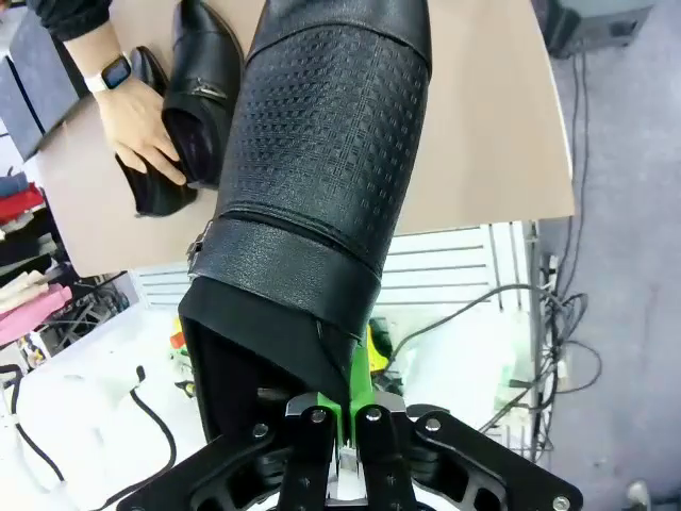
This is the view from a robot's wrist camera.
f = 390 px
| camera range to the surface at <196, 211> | 23.4in. |
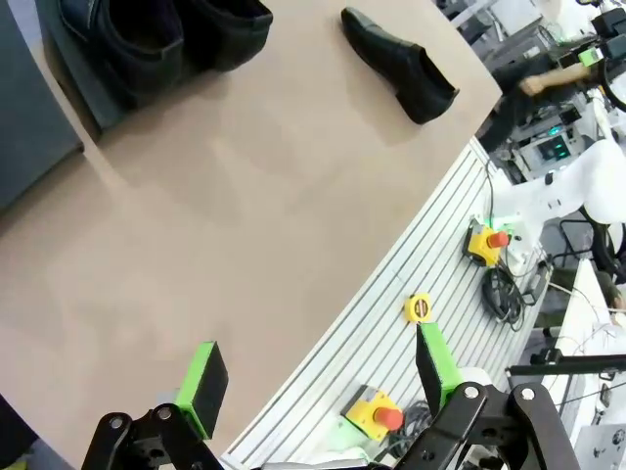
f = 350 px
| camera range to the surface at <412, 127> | 24.7in. |
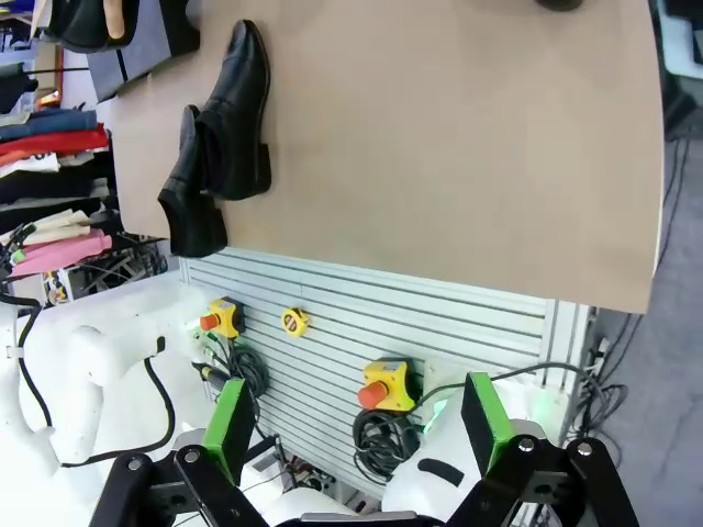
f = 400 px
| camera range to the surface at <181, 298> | 41.4in. |
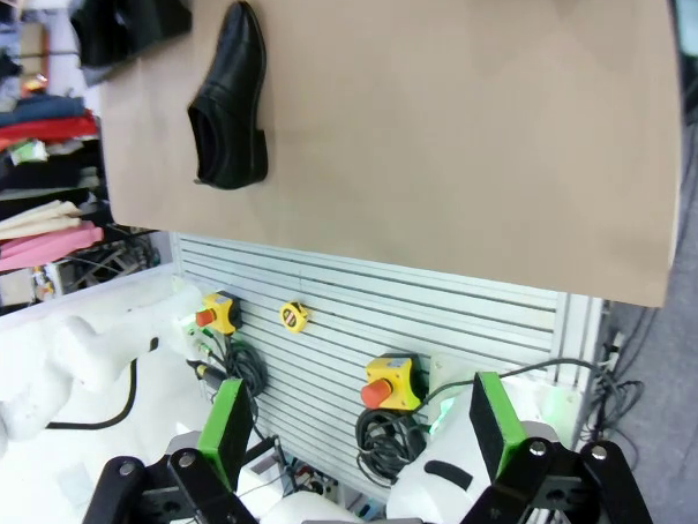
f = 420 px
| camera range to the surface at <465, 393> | 23.6in. |
